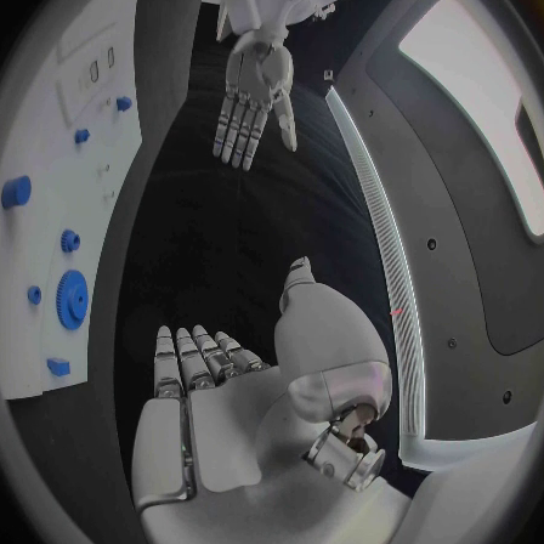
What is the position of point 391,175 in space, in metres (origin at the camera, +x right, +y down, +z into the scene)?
(1.049, -0.683, 1.112)

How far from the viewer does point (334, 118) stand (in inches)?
65.98

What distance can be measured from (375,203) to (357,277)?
71.5cm

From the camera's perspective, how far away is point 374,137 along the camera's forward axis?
4.134ft

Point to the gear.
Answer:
(72, 296)

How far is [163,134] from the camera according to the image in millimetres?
366

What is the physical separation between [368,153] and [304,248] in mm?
1295

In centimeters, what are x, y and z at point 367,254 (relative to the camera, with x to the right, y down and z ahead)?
(67.9, -10.2, 104.4)

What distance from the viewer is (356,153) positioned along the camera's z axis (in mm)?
1409

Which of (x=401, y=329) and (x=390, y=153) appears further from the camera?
(x=390, y=153)

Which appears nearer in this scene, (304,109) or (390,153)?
(390,153)

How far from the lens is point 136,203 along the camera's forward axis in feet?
1.00

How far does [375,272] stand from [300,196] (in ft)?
2.31

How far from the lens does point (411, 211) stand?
0.97 m

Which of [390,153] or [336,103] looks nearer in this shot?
[390,153]

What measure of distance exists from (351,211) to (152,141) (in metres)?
1.20

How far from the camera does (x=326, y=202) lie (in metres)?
0.98

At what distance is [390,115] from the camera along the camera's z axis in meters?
1.09
